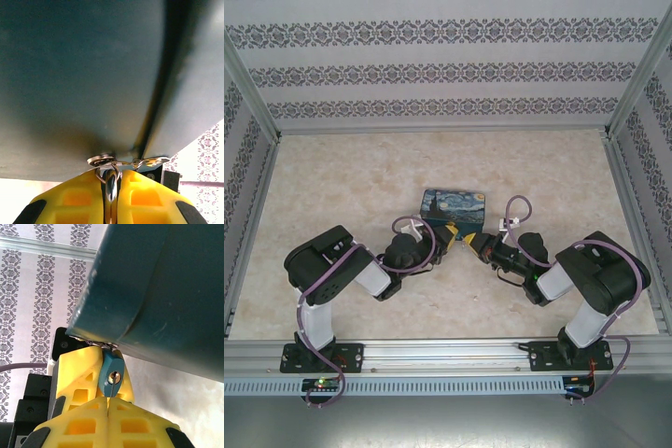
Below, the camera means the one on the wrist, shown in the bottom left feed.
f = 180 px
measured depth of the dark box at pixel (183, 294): 2.4 in
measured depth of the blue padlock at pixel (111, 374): 4.3 in
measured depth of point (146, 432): 2.8 in
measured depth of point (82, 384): 4.5 in
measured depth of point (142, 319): 2.4 in
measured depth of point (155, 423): 2.6 in
